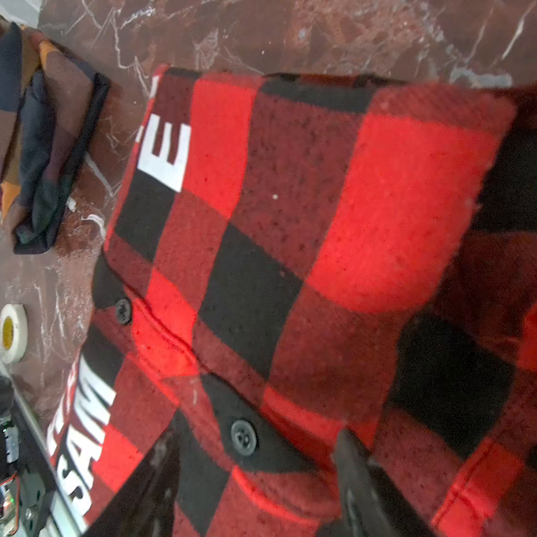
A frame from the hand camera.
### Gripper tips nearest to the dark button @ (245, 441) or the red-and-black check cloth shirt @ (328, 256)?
dark button

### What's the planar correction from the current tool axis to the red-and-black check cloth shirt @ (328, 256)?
right: 2.5 cm, up: 4.9 cm

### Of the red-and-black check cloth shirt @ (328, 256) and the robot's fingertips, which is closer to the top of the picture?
the red-and-black check cloth shirt @ (328, 256)

